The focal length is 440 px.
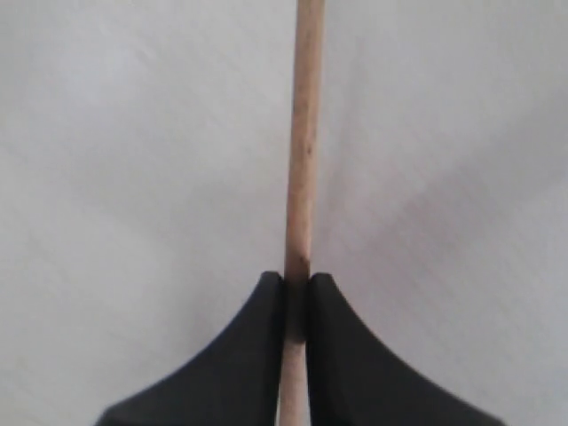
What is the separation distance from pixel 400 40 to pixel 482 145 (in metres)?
0.038

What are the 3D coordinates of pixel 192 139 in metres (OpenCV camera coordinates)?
(-0.026, -0.016, 0.126)

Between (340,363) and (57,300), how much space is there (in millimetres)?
108

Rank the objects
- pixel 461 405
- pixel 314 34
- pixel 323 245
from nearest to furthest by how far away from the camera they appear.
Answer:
pixel 461 405 → pixel 314 34 → pixel 323 245

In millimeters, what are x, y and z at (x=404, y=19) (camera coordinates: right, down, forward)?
(31, -45, 114)

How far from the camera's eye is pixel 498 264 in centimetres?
13.8

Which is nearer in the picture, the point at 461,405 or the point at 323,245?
the point at 461,405

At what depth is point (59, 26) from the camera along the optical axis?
115mm

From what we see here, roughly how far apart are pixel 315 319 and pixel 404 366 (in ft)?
0.071

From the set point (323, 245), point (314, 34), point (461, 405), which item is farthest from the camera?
point (323, 245)

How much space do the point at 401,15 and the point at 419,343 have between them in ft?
0.338

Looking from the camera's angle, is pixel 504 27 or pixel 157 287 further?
pixel 157 287

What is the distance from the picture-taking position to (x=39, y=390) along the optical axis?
0.503 feet

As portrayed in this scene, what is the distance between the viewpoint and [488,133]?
12.4 centimetres

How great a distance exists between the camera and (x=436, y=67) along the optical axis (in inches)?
4.65

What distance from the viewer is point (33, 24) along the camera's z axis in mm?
115

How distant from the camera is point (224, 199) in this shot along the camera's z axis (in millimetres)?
132

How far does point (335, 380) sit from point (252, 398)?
1.4 cm

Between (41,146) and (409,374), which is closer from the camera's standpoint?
(409,374)

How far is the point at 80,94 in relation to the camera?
121 mm

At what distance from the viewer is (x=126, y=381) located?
152 mm

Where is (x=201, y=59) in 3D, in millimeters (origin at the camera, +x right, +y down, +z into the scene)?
(-22, -36, 118)

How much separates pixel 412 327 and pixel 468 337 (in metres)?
0.019
